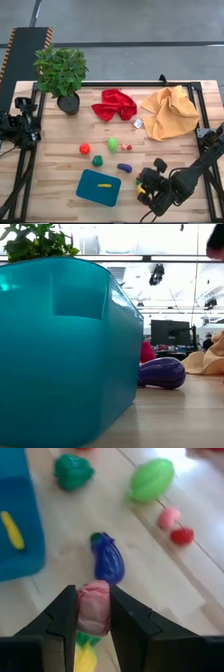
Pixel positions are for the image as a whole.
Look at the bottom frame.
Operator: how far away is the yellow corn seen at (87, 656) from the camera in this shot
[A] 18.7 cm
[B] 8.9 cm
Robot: A
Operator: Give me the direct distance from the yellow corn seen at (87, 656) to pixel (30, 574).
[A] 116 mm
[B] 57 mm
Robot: A
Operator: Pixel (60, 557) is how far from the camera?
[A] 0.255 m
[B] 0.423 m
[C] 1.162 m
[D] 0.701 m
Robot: A
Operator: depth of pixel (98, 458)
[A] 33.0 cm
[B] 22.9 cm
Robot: A
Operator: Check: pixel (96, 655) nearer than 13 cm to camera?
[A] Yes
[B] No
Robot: B
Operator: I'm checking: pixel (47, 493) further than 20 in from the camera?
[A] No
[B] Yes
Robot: A
